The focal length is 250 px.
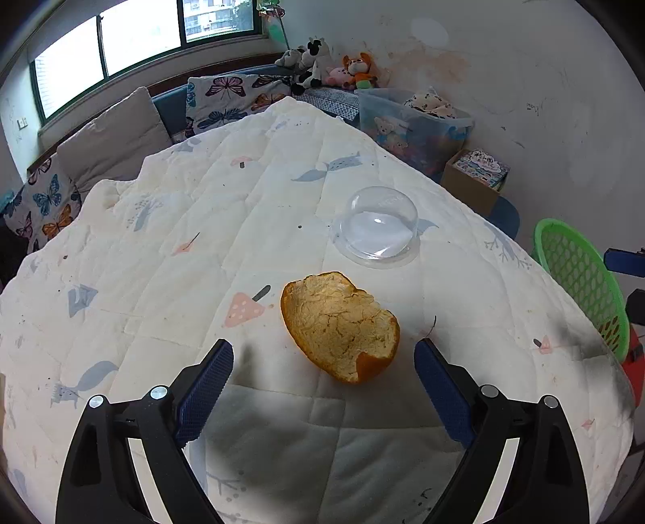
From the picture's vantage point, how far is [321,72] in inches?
40.86

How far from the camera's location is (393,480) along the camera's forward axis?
8.9 cm

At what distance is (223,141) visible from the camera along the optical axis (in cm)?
29.5

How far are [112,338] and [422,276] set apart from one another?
0.772 feet

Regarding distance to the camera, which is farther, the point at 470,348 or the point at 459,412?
the point at 470,348

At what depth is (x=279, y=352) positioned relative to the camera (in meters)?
0.134

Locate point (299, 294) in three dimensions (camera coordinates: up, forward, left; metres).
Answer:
(-0.011, 0.132, 0.012)

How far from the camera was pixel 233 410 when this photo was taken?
0.113m

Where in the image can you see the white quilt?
[201, 226]

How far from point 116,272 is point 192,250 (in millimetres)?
85

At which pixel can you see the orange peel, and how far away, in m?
(340, 327), 0.125 m

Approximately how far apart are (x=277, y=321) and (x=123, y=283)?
14.5 centimetres

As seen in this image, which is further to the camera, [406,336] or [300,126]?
[300,126]

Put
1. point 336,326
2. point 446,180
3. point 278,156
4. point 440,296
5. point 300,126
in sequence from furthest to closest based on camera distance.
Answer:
point 446,180 → point 300,126 → point 278,156 → point 440,296 → point 336,326

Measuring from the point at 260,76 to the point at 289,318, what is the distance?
147.6cm

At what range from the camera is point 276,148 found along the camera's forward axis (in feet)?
0.934

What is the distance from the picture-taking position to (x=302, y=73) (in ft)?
3.652

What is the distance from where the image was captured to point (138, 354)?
0.418 feet

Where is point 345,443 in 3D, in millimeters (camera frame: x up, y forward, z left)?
(-85, 103, -12)
